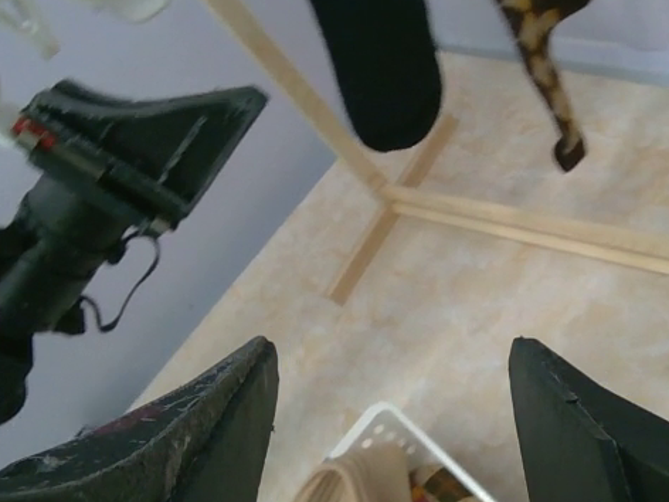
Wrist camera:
**What depth does the camera see point (486,434) at (cm)?**
50 centimetres

**Looking at this photo, what's the depth of point (362,341) (cm)?**
65 centimetres

**Am I right that point (462,277) is closer to the camera than point (654,331), or not?**
No

**Point (486,434) from point (92,481), distance (cm)?**
48 centimetres

